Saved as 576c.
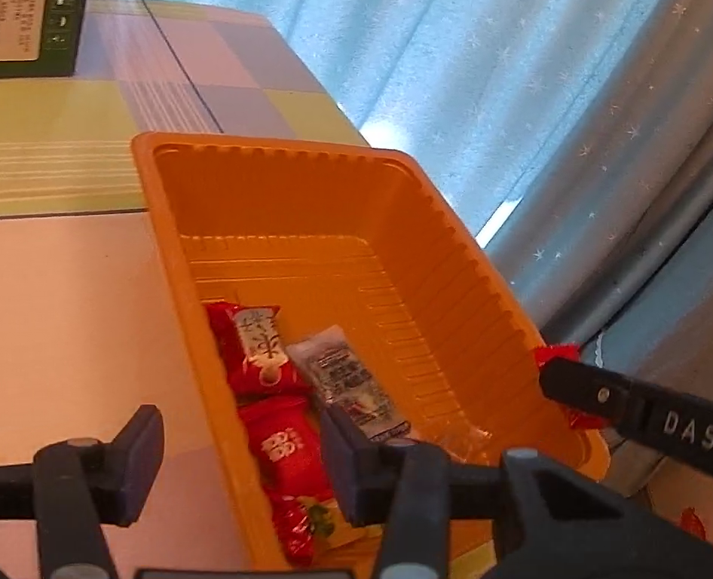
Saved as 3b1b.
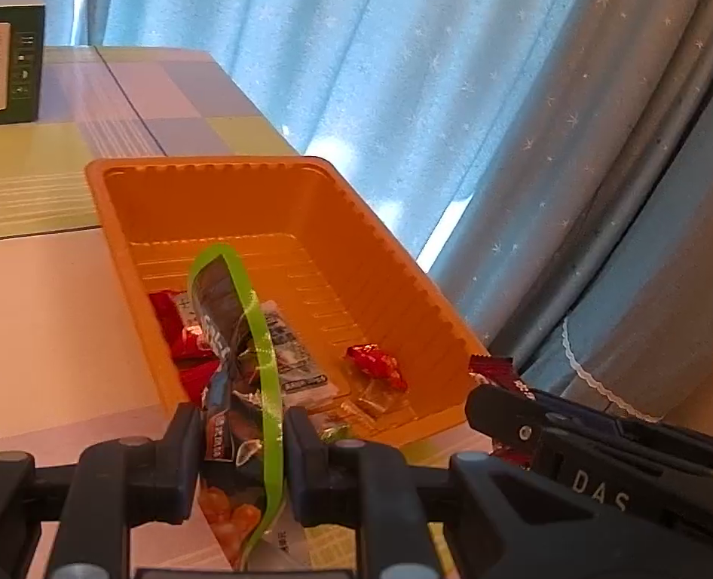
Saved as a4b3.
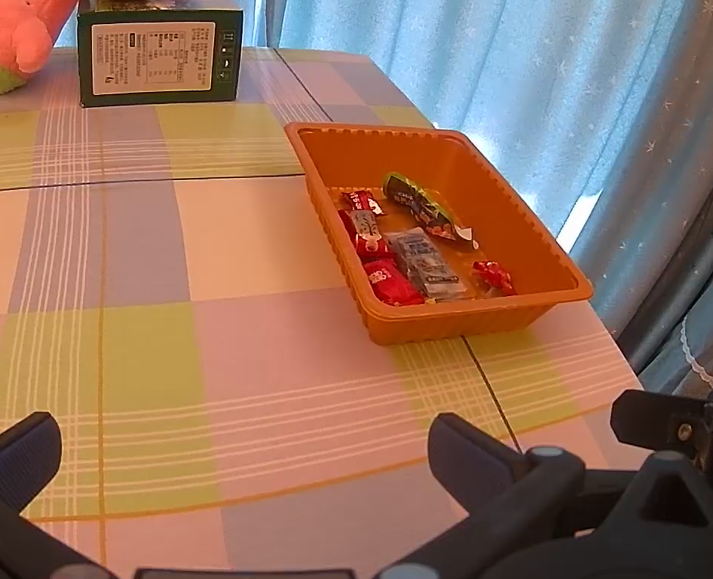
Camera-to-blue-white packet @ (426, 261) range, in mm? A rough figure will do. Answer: Along the camera's viewing axis, the blue-white packet @ (426, 261) is 504 mm out.
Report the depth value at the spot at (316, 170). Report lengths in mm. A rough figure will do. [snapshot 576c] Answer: The distance between the camera and the spot at (316, 170) comes out to 384 mm.
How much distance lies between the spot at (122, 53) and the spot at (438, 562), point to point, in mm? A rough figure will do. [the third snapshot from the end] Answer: The estimated distance from the spot at (438, 562) to the spot at (122, 53) is 556 mm.
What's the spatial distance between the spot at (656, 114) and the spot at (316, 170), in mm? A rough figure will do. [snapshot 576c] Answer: As the crow flies, the spot at (656, 114) to the spot at (316, 170) is 960 mm.
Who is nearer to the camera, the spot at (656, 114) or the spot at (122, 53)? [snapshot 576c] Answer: In the comparison between the spot at (656, 114) and the spot at (122, 53), the closer to the camera is the spot at (122, 53).
